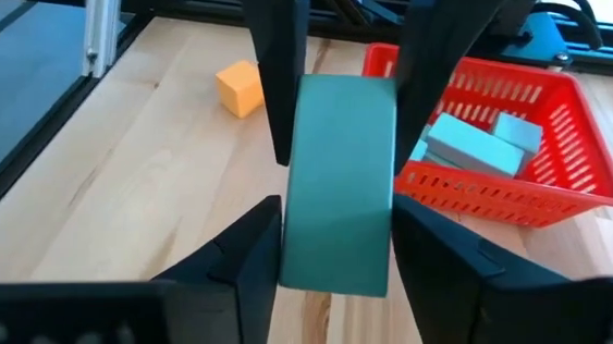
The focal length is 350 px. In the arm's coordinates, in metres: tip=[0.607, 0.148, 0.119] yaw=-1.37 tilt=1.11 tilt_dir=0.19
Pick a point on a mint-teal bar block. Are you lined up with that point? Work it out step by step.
Mint-teal bar block: pixel (341, 163)
Where the gripper would land if lowered vertically: (340, 208)
Gap right in the image ≈ -0.002 m
Gap up in the image ≈ 0.000 m
Image right, in the arm's axes = (cos(yaw), sin(yaw)) = (cos(-1.37), sin(-1.37)) = (0.199, -0.980)
Image up, in the arm's axes = (-sin(yaw), cos(yaw)) = (0.980, 0.199)
Move = gap right × image right + gap up × image up = -0.002 × (0.199, -0.980) + 0.000 × (0.980, 0.199) = (0.000, 0.002) m
Target = tip + move = (0.607, 0.148) + (0.000, 0.002) = (0.607, 0.150) m
Length of the move = √(0.000² + 0.002²) = 0.002 m
Lined up (within 0.02 m)? 0.002 < 0.02, so yes
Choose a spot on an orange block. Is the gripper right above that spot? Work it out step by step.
Orange block: pixel (240, 89)
Where the gripper would land if lowered vertically: (340, 208)
Gap right in the image ≈ -0.061 m
Gap up in the image ≈ 0.161 m
Image right, in the arm's axes = (cos(yaw), sin(yaw)) = (cos(-1.37), sin(-1.37)) = (0.199, -0.980)
Image up, in the arm's axes = (-sin(yaw), cos(yaw)) = (0.980, 0.199)
Move = gap right × image right + gap up × image up = -0.061 × (0.199, -0.980) + 0.161 × (0.980, 0.199) = (0.146, 0.092) m
Target = tip + move = (0.607, 0.148) + (0.146, 0.092) = (0.753, 0.240) m
Length of the move = √(0.146² + 0.092²) = 0.173 m
Lined up (within 0.02 m)? 0.173 ≥ 0.02, so no
